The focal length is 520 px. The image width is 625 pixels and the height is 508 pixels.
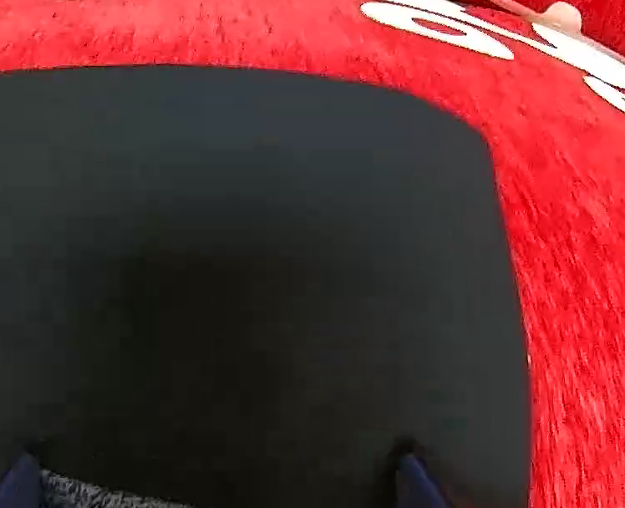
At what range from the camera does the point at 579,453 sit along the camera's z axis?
0.504ft

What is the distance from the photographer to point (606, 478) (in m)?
0.15

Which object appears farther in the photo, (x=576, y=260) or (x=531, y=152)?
(x=531, y=152)

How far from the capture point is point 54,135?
0.15m

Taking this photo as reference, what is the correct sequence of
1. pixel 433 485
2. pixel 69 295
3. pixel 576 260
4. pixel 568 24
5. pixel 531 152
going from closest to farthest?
pixel 433 485, pixel 69 295, pixel 576 260, pixel 531 152, pixel 568 24

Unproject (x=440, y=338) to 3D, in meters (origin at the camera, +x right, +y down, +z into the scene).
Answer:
(0.035, 0.022, 0.134)

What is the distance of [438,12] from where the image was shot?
370mm

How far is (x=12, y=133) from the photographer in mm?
147

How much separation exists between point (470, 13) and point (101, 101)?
0.35 m

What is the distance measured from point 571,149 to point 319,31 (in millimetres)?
162

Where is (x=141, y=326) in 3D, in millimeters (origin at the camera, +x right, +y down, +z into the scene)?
(-42, 17, 120)

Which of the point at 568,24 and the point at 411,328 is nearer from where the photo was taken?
the point at 411,328

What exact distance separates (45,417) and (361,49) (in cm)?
25.6

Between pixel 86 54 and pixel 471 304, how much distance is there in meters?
0.22

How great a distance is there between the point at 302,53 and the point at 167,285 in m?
0.18

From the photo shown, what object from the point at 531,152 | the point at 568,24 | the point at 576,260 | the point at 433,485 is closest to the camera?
the point at 433,485

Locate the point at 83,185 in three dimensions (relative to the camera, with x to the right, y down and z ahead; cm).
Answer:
(-6.6, -2.1, 13.9)

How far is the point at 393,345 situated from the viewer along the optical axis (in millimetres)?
130

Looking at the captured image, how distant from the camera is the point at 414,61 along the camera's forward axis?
289 mm

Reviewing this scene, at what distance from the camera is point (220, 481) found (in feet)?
0.35

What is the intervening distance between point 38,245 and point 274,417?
7.9 centimetres

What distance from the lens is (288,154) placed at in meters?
0.16

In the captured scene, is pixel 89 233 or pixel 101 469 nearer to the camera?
pixel 101 469
